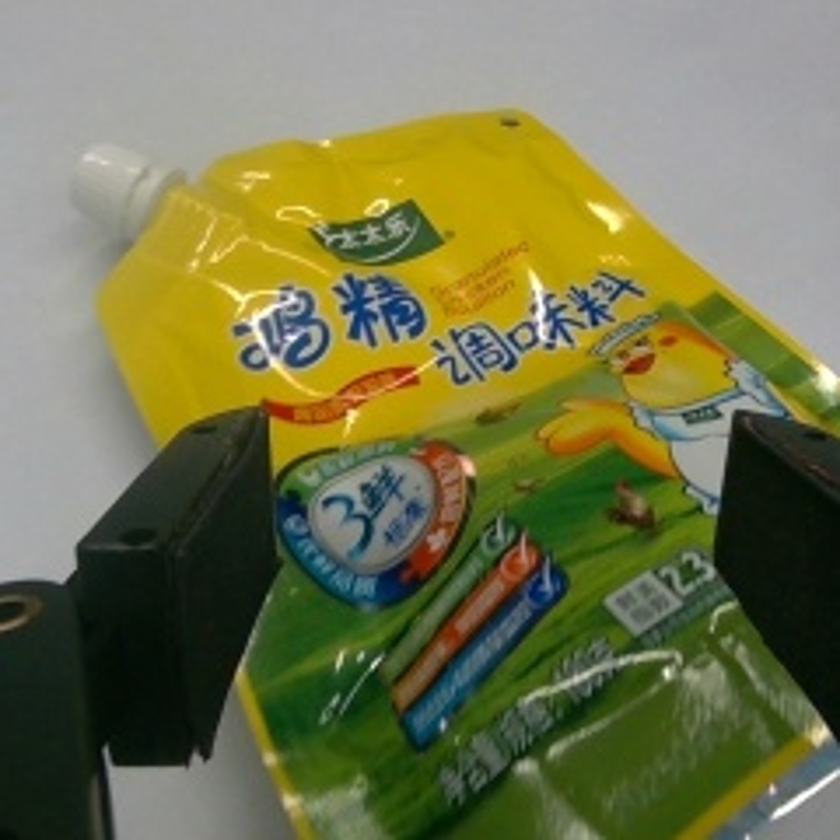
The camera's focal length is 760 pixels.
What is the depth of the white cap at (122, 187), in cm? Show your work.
Physical span ≈ 2.0 cm
Opposite edges: (103, 227), (139, 155)
Span in the image = √((139 - 103)² + (227 - 155)²) = 80 px
Depth = focal length · physical span / span in the image = 760 · 2.0 / 80 = 19.0 cm
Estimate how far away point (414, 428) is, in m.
0.167
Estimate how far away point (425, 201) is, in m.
0.214
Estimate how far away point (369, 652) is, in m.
0.126
